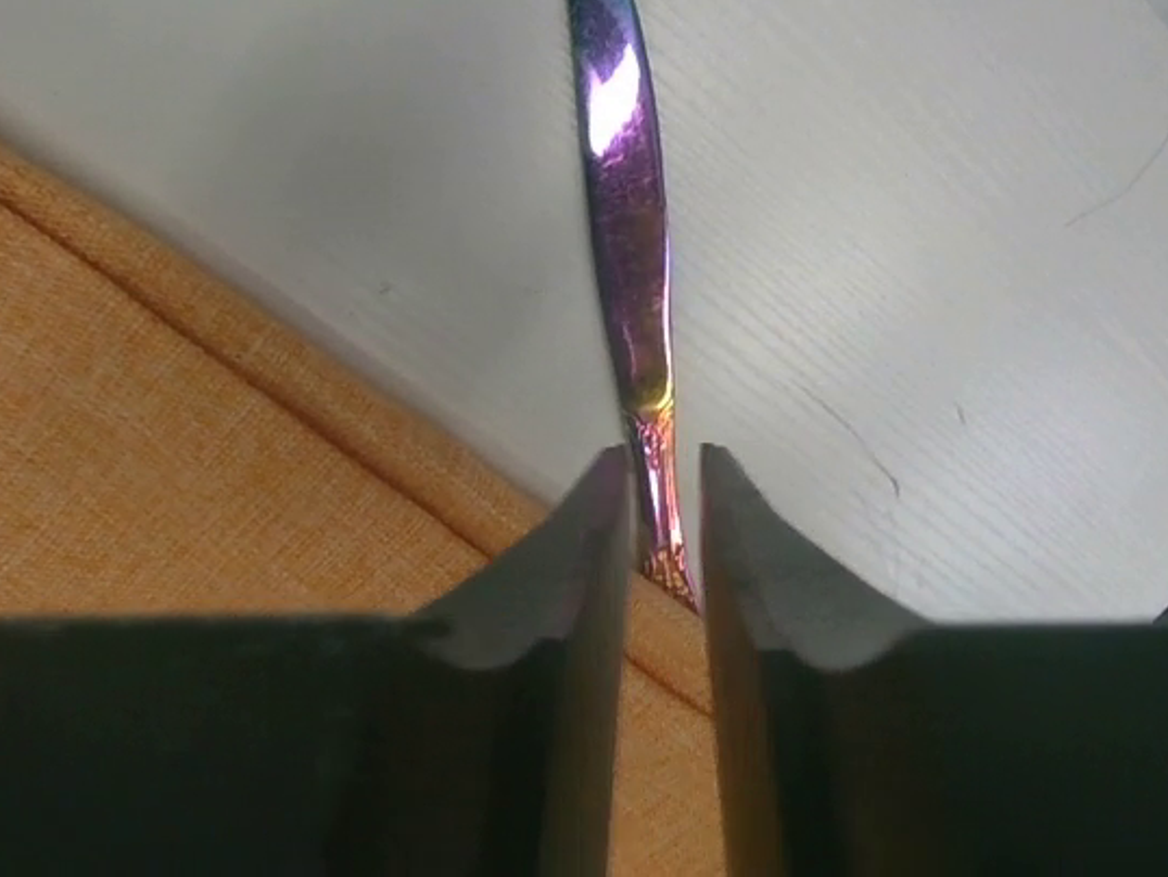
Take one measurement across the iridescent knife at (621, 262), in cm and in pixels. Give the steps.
Physical size ~ 1.9 cm
Edges: (596, 265), (667, 257)
Size in pixels = sqrt((667 - 596)**2 + (265 - 257)**2) = 71 px
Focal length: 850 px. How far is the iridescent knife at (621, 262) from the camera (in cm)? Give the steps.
Depth = focal length * physical size / size in pixels = 850 * 1.9 / 71 = 22.7 cm
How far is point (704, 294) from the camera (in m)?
0.23
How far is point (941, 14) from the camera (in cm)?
22.1
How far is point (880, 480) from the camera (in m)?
0.26
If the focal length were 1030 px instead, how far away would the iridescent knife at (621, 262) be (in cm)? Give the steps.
Depth = focal length * physical size / size in pixels = 1030 * 1.9 / 71 = 27.6 cm
